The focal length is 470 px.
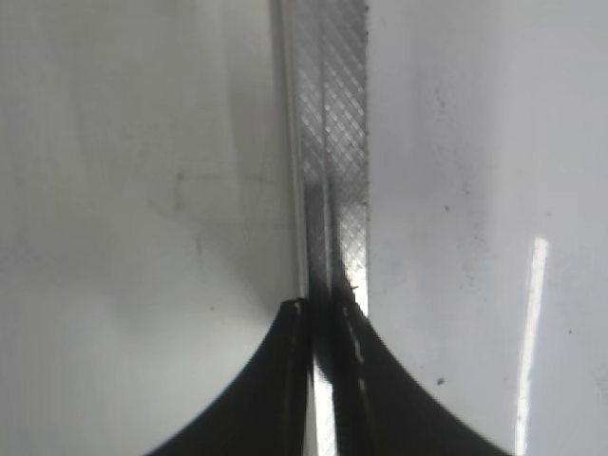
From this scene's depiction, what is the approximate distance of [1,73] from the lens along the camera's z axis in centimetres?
9.8

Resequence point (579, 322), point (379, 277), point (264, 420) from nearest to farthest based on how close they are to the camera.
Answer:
point (264, 420) < point (379, 277) < point (579, 322)

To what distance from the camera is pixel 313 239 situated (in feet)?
0.36

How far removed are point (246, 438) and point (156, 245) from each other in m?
0.06

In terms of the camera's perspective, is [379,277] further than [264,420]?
Yes

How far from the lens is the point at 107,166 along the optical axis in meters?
0.11

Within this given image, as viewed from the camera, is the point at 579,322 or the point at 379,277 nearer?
the point at 379,277

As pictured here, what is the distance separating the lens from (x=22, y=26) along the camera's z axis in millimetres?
96

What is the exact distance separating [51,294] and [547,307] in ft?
0.44

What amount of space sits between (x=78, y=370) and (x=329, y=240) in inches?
2.84

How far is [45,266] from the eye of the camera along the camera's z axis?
11.1cm

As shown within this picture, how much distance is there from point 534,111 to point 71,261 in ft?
0.39

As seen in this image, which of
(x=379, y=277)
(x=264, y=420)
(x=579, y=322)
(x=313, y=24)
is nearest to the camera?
(x=264, y=420)

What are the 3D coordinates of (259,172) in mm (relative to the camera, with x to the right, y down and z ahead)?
(-10, -9, 108)

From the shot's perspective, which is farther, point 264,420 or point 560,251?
point 560,251

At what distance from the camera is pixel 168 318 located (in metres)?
0.12

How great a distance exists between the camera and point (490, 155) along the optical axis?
121mm

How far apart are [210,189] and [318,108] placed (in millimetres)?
32

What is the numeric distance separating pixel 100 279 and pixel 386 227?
0.07m

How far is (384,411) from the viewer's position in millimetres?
72

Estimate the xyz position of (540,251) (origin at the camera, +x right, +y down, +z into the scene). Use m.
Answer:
(0.066, 0.011, 0.132)

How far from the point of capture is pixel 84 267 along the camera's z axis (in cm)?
11.3

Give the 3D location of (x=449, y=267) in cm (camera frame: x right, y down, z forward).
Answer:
(3.9, 1.5, 12.4)
